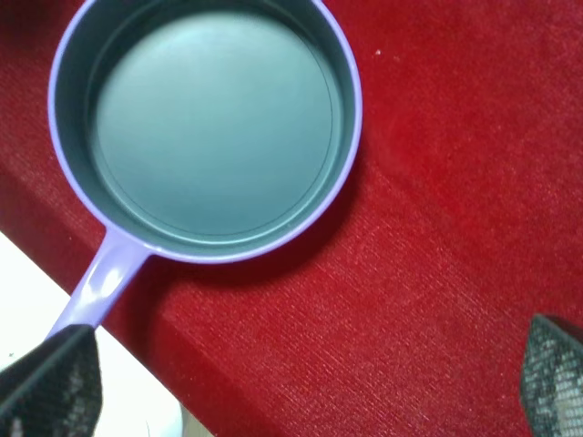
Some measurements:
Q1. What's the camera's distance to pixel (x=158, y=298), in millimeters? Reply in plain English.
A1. Measured from the camera, pixel (x=158, y=298) is 301 mm away.

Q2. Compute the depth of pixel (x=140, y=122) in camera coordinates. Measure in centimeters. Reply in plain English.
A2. The distance between the lens and pixel (x=140, y=122) is 28.6 cm.

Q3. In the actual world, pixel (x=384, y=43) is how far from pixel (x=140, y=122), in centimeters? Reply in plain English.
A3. Measured point to point, pixel (x=384, y=43) and pixel (x=140, y=122) are 13.5 cm apart.

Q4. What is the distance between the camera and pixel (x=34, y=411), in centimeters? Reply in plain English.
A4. In camera coordinates, pixel (x=34, y=411) has a depth of 8.6 cm.

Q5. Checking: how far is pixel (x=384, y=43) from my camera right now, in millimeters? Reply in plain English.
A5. From the viewpoint of this photo, pixel (x=384, y=43) is 299 mm away.

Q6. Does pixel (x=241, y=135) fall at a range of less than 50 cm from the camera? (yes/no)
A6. Yes.

